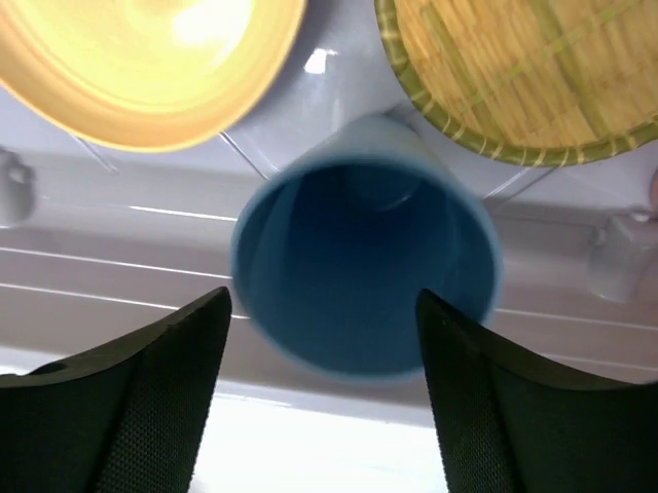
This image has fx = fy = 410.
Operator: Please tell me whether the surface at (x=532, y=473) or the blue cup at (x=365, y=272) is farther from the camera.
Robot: blue cup at (x=365, y=272)
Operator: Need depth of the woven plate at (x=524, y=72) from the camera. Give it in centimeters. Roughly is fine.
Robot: 20
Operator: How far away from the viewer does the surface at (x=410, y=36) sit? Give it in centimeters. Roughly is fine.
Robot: 19
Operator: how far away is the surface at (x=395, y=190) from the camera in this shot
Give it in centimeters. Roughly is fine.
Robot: 24
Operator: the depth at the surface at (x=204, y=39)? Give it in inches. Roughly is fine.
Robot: 8
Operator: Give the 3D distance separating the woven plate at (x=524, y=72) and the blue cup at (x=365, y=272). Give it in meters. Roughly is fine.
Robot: 0.13
